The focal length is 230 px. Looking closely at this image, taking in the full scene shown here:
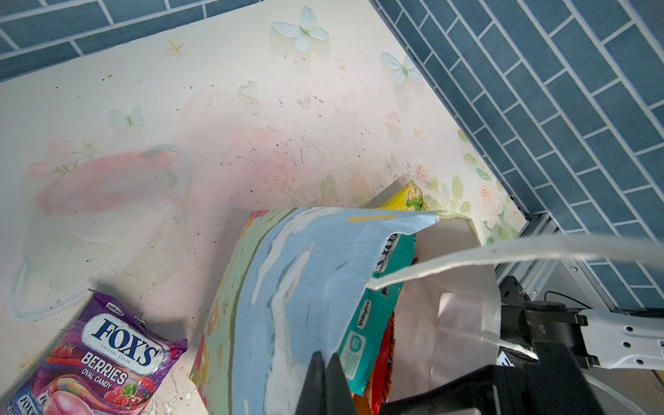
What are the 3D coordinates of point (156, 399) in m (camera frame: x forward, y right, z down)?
(0.294, -0.214, 0.210)

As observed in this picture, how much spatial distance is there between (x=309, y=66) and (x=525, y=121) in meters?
0.48

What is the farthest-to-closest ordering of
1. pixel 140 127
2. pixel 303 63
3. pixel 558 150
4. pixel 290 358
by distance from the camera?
pixel 558 150
pixel 303 63
pixel 140 127
pixel 290 358

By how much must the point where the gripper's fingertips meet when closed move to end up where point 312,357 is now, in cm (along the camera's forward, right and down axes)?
(-0.4, -0.5, -0.1)

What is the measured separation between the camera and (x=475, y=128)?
0.59 metres

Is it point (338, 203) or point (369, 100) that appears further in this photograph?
point (369, 100)

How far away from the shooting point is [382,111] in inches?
19.41

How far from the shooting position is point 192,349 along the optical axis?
12.43 inches

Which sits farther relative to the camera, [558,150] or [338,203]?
[558,150]

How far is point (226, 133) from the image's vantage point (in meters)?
0.39

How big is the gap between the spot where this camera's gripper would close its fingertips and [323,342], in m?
0.004

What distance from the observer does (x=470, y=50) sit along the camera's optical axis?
1.686 ft

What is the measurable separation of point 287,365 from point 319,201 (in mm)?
314

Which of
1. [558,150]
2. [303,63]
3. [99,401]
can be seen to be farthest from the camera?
[558,150]

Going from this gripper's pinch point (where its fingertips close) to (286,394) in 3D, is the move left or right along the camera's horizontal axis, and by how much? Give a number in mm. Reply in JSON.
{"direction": "left", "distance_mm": 17}

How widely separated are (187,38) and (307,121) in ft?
0.80

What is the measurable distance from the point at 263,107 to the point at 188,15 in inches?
8.10

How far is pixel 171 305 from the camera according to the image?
31.9cm

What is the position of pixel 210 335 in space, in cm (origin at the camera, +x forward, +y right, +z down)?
(24.4, -12.0, 11.1)

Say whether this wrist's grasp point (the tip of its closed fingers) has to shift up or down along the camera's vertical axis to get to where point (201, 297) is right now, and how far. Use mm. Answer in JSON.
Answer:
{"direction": "down", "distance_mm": 49}

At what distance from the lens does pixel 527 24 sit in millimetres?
431

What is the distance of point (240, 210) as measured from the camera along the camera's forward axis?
0.37 metres

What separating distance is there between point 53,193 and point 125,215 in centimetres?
8.8

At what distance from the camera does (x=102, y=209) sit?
1.049 feet

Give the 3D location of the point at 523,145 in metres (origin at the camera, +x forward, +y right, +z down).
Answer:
(0.533, 0.458, -0.166)

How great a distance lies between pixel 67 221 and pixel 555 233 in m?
0.95

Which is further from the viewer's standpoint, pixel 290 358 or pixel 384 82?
pixel 384 82
